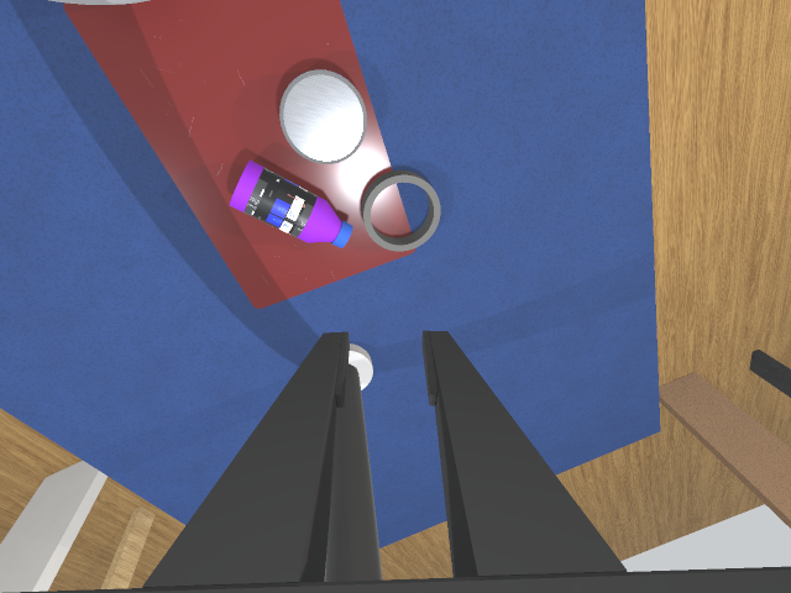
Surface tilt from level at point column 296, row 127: 0 degrees
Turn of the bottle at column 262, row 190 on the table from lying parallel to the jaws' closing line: 32 degrees
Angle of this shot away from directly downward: 32 degrees
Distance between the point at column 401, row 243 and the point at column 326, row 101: 17.6 cm
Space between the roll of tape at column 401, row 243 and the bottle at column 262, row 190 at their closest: 1.4 cm
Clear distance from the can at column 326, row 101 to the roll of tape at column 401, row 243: 4.3 cm
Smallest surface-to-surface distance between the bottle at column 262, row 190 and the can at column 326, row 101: 3.1 cm
